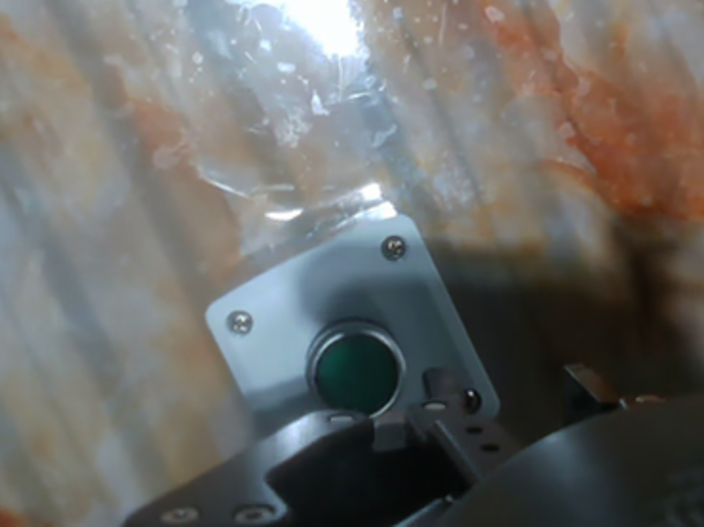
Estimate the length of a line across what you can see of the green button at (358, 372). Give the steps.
Actual span: about 2.4 cm
Endpoints: (317, 366), (397, 379)
Span in the image = sqrt((397 - 317)^2 + (379 - 366)^2) = 81 px
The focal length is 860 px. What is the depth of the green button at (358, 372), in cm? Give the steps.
Depth = focal length * actual span / span in the image = 860 * 2.4 / 81 = 25.5 cm
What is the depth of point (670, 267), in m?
0.34
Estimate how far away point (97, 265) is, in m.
0.33
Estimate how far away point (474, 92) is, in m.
0.33
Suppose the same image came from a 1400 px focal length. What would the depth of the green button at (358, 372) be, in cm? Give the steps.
Depth = focal length * actual span / span in the image = 1400 * 2.4 / 81 = 41.5 cm
